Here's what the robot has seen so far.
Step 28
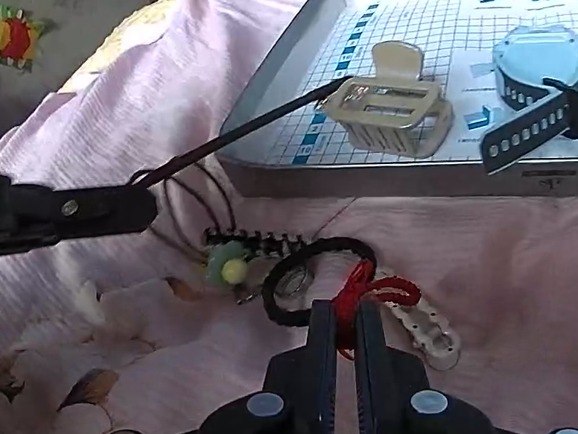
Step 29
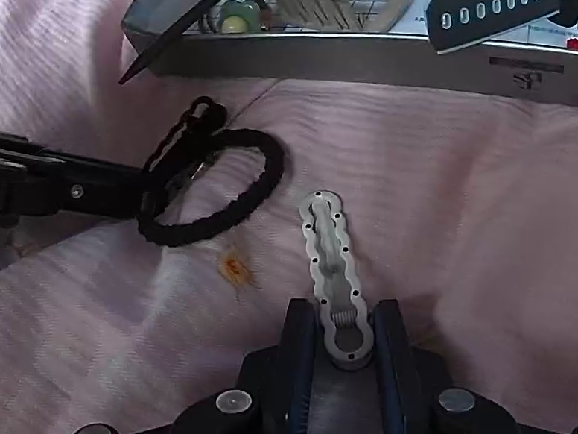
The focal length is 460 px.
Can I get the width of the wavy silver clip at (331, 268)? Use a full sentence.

The estimated width of the wavy silver clip at (331, 268) is 1.2 cm.

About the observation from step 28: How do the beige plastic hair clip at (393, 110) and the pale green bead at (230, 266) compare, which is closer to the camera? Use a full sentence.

In the depth comparison of the beige plastic hair clip at (393, 110) and the pale green bead at (230, 266), the closer one is the pale green bead.

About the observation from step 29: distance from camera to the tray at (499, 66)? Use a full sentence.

The camera is separated from the tray at (499, 66) by 13.4 cm.

